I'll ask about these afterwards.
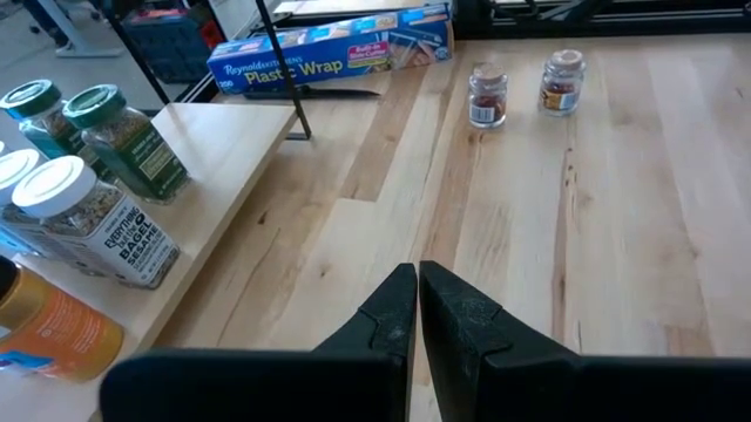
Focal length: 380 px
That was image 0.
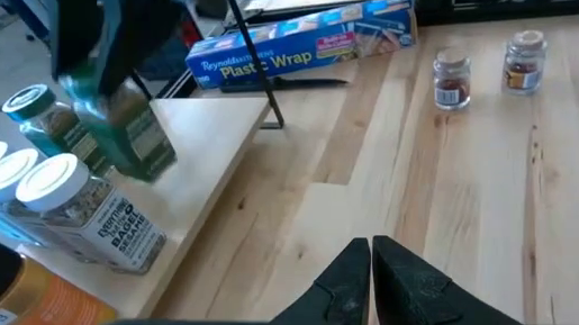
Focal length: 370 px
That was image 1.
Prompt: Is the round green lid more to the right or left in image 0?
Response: left

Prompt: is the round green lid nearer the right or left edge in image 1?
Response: left

